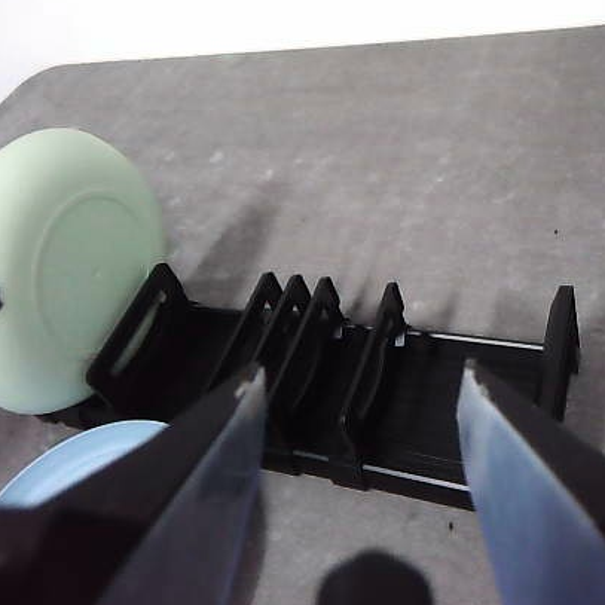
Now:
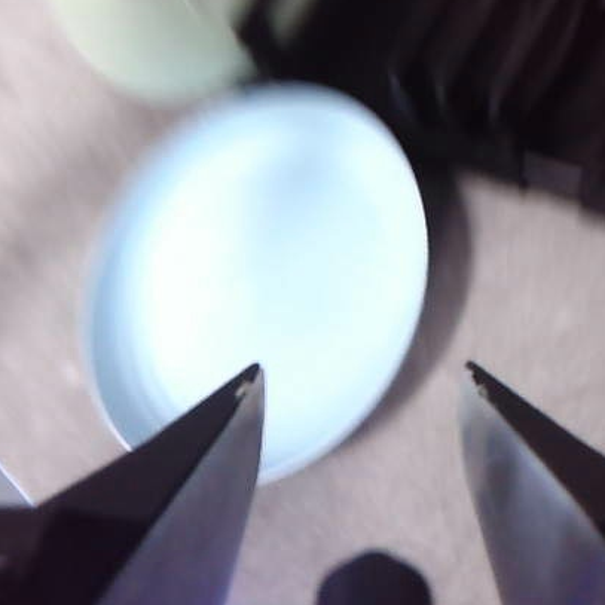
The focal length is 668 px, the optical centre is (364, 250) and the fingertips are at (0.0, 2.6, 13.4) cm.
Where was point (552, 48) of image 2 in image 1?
[304, 369]
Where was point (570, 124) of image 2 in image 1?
[321, 424]
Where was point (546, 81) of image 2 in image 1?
[303, 394]
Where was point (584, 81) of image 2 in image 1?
[329, 392]
